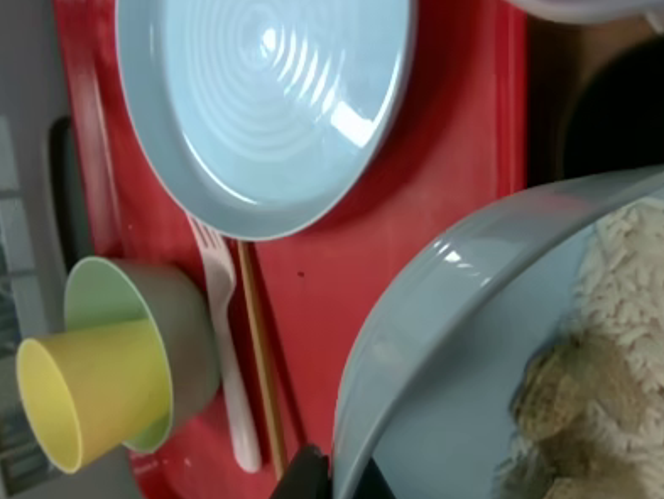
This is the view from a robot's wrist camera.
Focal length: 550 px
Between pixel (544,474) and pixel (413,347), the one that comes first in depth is pixel (413,347).
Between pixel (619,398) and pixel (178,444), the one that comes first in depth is pixel (619,398).
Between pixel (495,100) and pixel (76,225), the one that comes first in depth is pixel (495,100).
